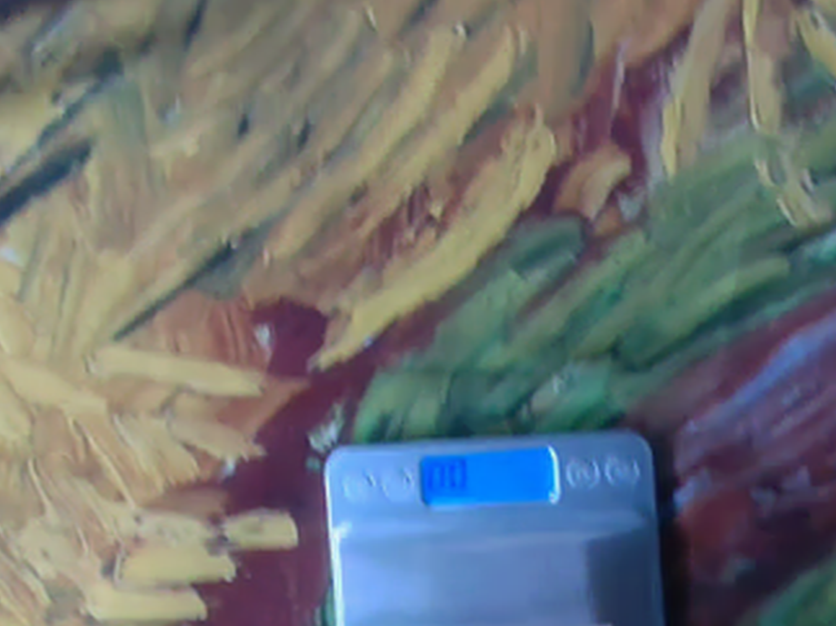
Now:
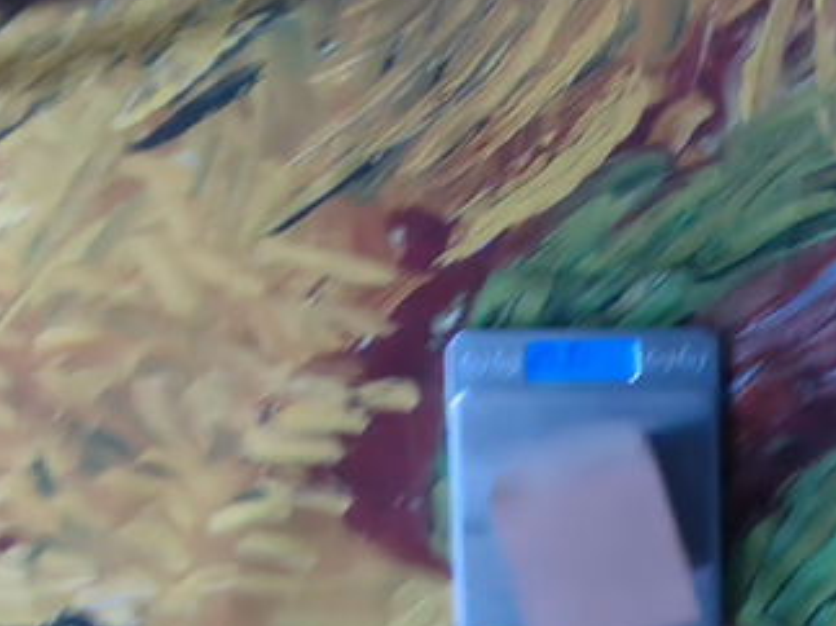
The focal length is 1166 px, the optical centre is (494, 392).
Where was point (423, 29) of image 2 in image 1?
[283, 86]
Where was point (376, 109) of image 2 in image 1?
[234, 184]
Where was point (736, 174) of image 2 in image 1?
[663, 241]
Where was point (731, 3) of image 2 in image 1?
[644, 36]
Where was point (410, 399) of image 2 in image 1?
[287, 534]
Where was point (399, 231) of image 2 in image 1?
[266, 329]
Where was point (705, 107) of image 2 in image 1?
[621, 162]
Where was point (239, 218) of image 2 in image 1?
[74, 322]
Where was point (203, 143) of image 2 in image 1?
[28, 235]
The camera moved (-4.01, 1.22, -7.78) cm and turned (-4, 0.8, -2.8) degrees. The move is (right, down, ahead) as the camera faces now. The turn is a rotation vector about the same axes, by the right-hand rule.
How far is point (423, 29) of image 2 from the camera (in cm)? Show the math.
In image 1: (283, 86)
Lens distortion: small
Corrected for the turn = (283, 86) rotated by (4, -0.8, 2.8) degrees = (279, -14)
Shift in x = 279 - 423 = -144 px
Pixels from centre = 279 - 494 = -215 px
Depth = (focal length * move right - pixels from centre * move ahead) / shift = (1166 * (-4.01) - (-215) * (-7.78)) / (-144) = (-4675.66 - 1672.7) / (-144) = -6348.36 / (-144) = 44.1 cm
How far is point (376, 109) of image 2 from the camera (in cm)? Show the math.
In image 1: (234, 184)
Lens distortion: small
Corrected for the turn = (234, 184) rotated by (4, -0.8, 2.8) degrees = (225, 85)
Shift in x = 225 - 376 = -151 px
Pixels from centre = 225 - 494 = -269 px
Depth = (focal length * move right - pixels from centre * move ahead) / shift = (1166 * (-4.01) - (-269) * (-7.78)) / (-151) = (-4675.66 - 2092.82) / (-151) = -6768.48 / (-151) = 44.8 cm
